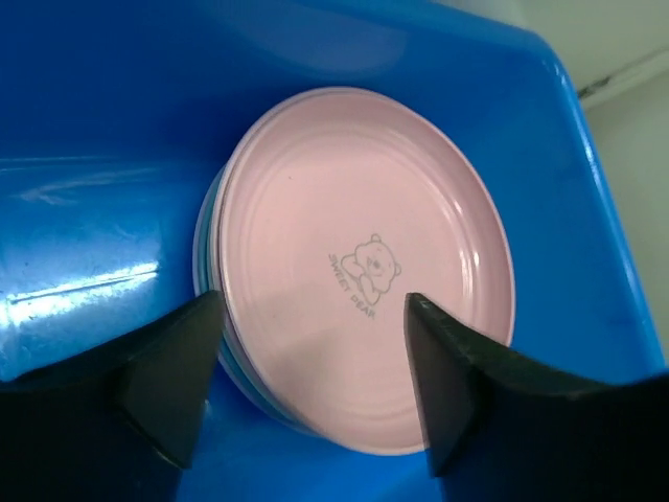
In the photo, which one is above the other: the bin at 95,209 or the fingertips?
the bin at 95,209
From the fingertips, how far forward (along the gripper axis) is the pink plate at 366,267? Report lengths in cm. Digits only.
6.5
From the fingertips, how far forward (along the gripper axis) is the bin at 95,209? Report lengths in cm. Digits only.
6.8
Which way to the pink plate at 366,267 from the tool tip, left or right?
right
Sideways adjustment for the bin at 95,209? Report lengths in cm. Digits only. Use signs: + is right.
-11.4
